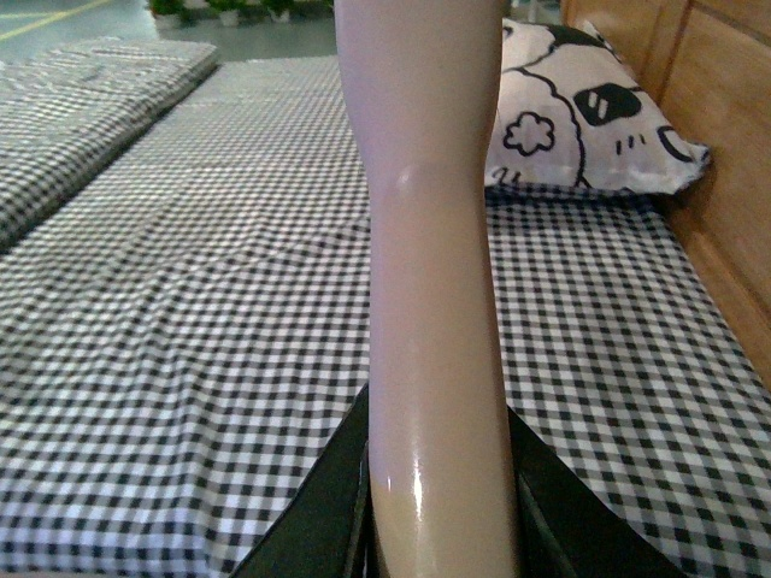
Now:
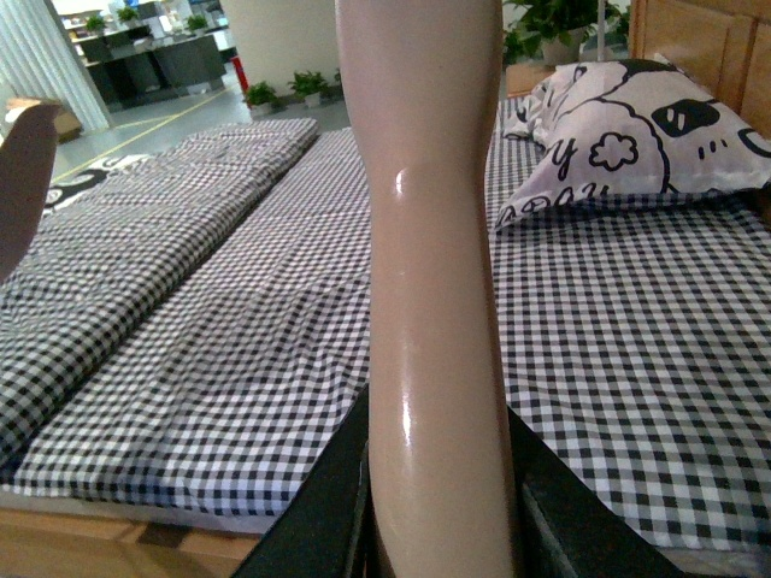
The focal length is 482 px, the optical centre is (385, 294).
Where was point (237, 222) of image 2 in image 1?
[102, 167]
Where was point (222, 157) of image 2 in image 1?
[90, 80]
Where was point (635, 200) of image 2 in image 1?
[547, 190]
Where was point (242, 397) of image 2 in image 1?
[64, 410]
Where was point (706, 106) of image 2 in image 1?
[629, 94]
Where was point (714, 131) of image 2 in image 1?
[634, 124]
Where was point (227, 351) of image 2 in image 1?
[56, 342]
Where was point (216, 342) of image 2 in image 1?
[44, 329]
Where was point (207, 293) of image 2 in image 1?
[46, 260]
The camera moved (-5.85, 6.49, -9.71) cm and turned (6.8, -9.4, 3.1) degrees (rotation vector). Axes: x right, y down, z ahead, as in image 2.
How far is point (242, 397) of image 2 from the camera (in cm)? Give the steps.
Match in image 1: (64, 410)
Lens distortion: small
Corrected for the turn = (64, 410) rotated by (-6.8, 9.4, -3.1) degrees = (166, 474)
Parallax in y = 474 - 397 = 77 px
Pixels from centre = 474 - 294 = 180 px
Depth = (focal length × move down - pixels from centre × move ahead) / parallax = (482 × 6.49 - 180 × (-9.71)) / 77 = (3128.18 - (-1747.8)) / 77 = 4875.98 / 77 = 63.3 cm
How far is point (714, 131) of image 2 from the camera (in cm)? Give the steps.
Match in image 1: (634, 124)
Lens distortion: small
Corrected for the turn = (634, 124) rotated by (-6.8, 9.4, -3.1) degrees = (723, 156)
Parallax in y = 156 - 131 = 25 px
Pixels from centre = 156 - 294 = -138 px
Depth = (focal length × move down - pixels from centre × move ahead) / parallax = (482 × 6.49 - (-138) × (-9.71)) / 25 = (3128.18 - 1339.98) / 25 = 1788.2 / 25 = 71.5 cm
